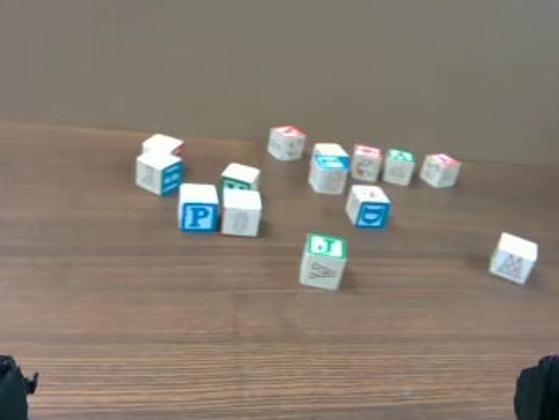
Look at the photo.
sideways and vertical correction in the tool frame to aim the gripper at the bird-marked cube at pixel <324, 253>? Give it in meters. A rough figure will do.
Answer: It's 0.03 metres to the right and 0.14 metres down.
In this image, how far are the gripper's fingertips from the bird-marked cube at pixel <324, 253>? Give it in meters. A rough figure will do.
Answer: It's 0.31 metres.
